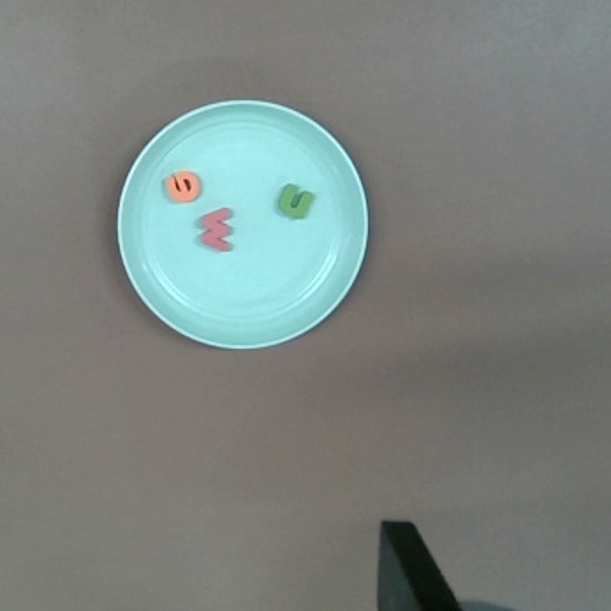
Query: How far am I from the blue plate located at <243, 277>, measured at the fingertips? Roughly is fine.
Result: 41cm from the fingertips.
